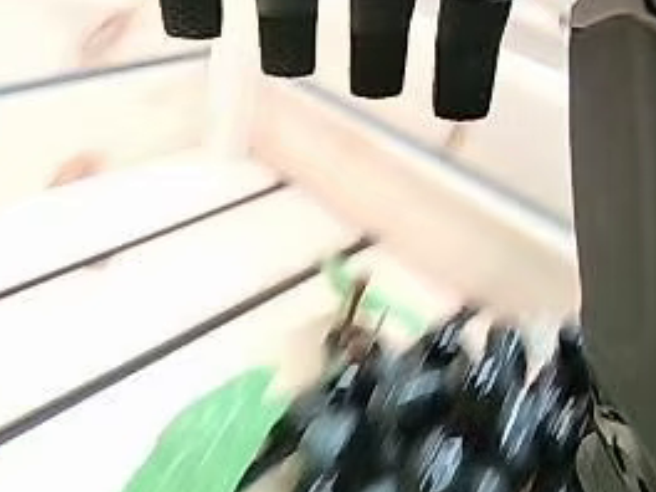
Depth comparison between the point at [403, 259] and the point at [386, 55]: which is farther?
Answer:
point at [403, 259]
